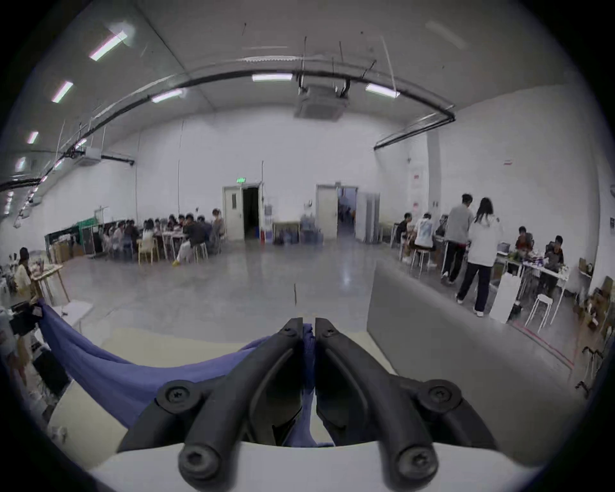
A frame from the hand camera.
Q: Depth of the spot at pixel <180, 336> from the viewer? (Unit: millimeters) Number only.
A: 1540
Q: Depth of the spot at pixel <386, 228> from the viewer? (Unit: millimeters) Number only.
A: 6849
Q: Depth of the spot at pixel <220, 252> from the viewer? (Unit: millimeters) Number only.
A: 5128
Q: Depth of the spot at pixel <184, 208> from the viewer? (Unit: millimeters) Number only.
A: 6024
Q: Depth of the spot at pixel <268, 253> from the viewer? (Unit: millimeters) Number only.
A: 5124
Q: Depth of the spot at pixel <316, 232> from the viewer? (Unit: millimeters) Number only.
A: 6226
